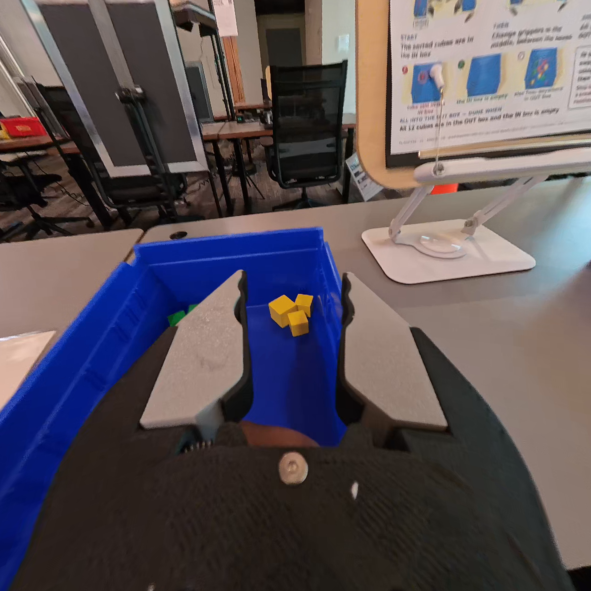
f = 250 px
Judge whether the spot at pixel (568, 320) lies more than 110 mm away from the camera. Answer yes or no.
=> Yes.
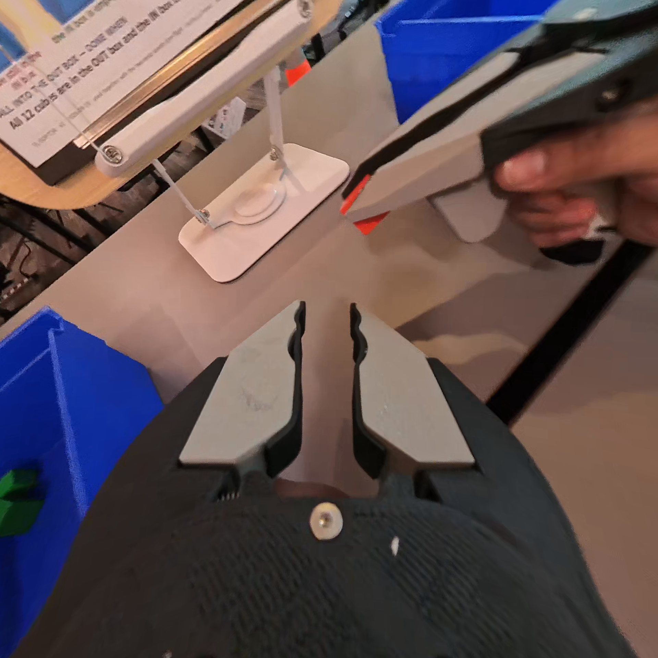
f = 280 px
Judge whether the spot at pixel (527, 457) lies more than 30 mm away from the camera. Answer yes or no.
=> Yes.
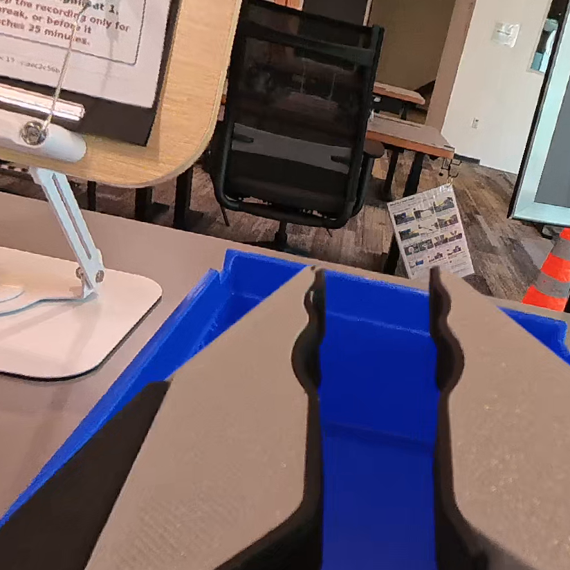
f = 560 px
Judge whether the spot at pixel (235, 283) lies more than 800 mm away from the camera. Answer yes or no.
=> No.
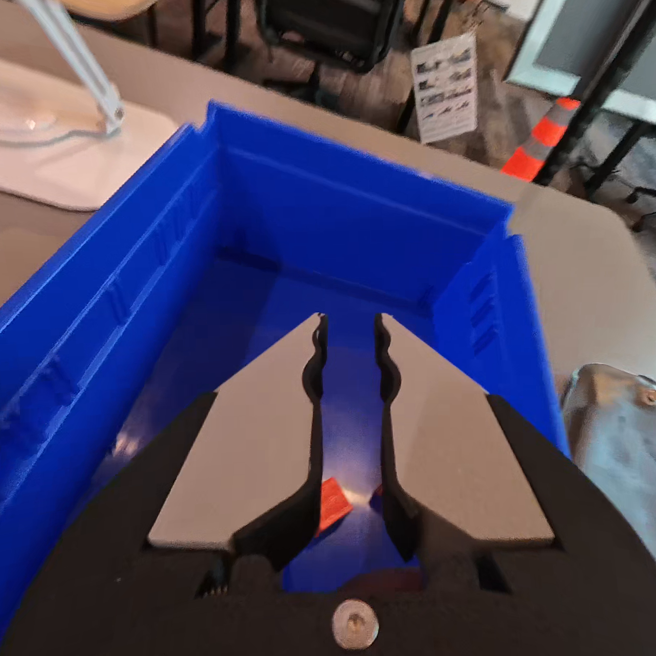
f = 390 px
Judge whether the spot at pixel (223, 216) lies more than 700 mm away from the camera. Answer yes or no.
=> No.
